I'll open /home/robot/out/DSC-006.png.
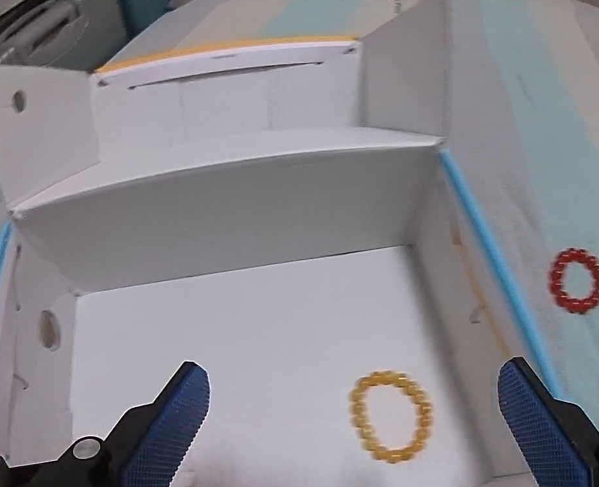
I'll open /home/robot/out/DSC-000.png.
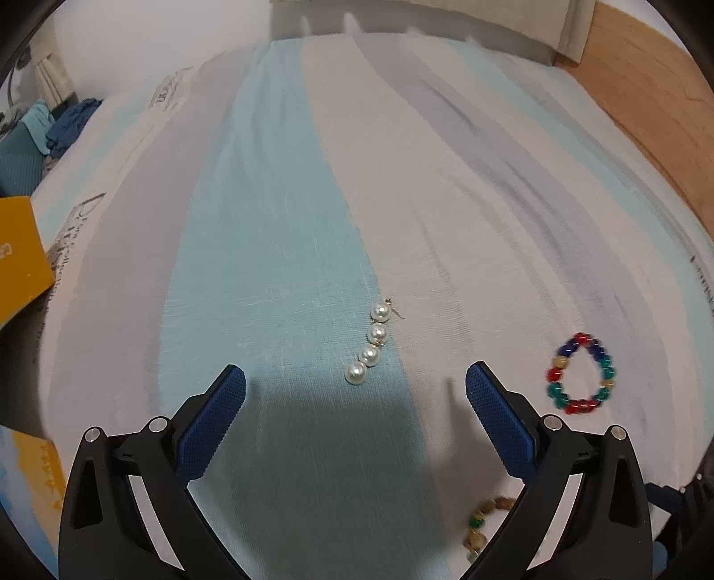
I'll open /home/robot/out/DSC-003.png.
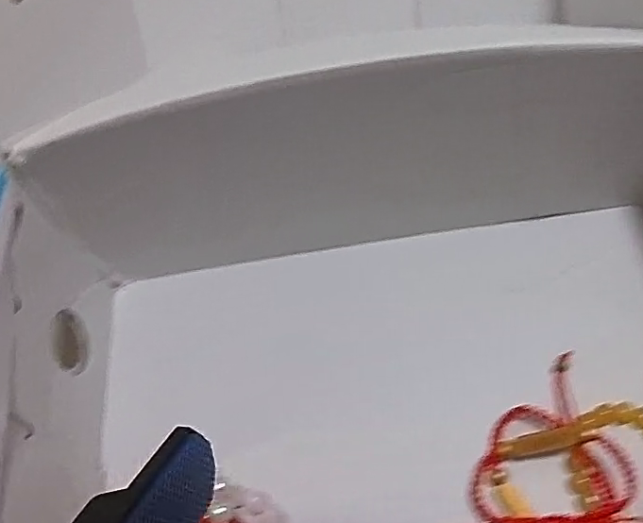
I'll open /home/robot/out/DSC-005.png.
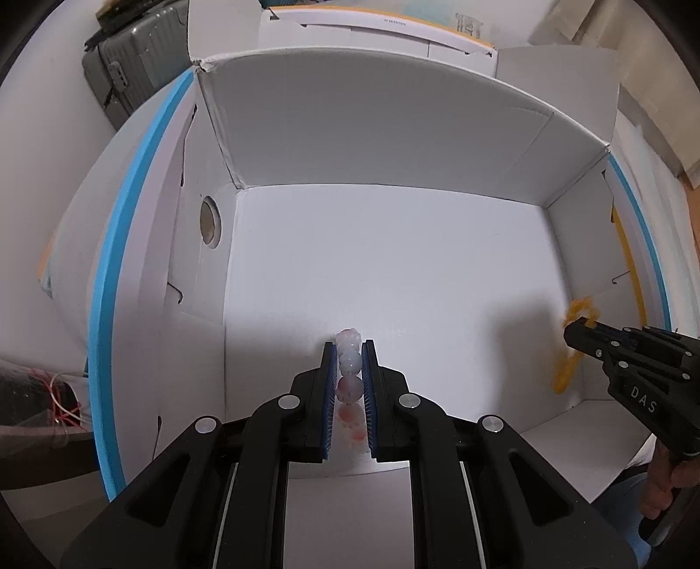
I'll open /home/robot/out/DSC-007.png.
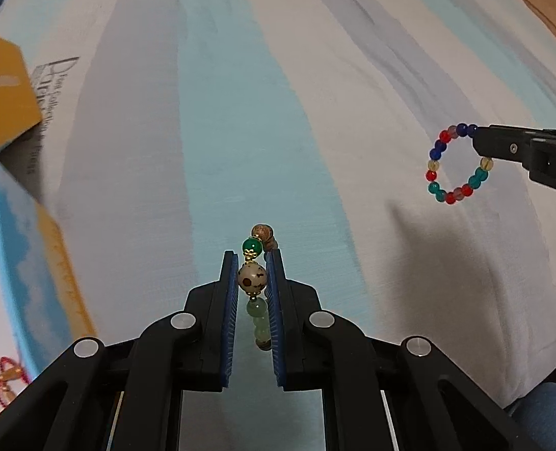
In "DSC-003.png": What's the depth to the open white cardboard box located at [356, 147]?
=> about 26.2 centimetres
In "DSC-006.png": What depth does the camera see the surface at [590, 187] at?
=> about 41.0 centimetres
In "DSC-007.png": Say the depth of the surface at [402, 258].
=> about 28.7 centimetres
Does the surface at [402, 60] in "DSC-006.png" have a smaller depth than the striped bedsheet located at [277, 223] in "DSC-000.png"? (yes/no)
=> no
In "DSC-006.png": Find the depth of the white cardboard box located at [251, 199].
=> about 28.9 centimetres
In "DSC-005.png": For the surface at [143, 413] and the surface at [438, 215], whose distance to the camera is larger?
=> the surface at [438, 215]
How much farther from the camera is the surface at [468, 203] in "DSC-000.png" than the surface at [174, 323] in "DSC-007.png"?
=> 14.1 centimetres
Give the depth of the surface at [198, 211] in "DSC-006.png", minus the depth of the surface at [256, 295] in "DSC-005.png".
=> 11.1 centimetres
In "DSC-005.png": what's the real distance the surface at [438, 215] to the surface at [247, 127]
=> about 16.4 centimetres
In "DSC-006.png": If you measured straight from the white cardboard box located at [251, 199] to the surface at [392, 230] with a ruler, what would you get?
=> about 12.8 centimetres
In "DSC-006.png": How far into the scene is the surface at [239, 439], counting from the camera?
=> about 26.6 centimetres
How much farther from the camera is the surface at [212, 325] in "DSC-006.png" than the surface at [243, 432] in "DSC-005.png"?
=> 25.6 centimetres
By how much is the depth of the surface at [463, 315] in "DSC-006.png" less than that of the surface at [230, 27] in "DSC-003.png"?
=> 16.7 centimetres
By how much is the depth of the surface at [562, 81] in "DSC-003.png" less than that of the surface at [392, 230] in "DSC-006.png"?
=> 11.1 centimetres
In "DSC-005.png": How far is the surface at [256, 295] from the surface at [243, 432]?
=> about 12.3 centimetres
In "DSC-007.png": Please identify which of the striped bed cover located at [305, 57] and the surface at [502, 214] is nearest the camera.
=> the surface at [502, 214]
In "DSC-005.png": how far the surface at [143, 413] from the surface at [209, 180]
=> about 13.6 centimetres
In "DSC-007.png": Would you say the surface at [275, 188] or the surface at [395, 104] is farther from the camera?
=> the surface at [395, 104]
